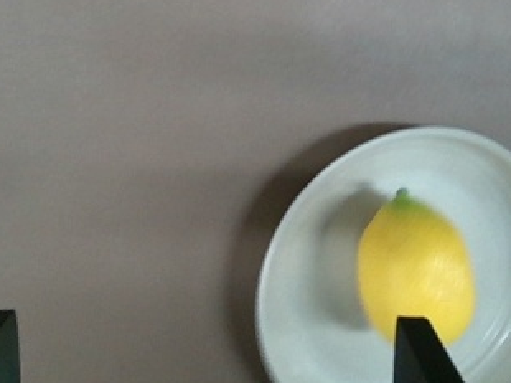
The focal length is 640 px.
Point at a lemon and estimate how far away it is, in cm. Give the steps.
Position in the image: (412, 258)
Edge pixels: (358, 263), (472, 270)
Size in pixels = √((472 − 358)² + (270 − 263)²) = 114 px
Actual size ≈ 6.1 cm
Depth = focal length × actual size / size in pixels = 640 × 6.1 / 114 = 34.2 cm
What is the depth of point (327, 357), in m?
0.389
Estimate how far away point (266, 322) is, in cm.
36.3
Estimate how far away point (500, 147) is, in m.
0.382
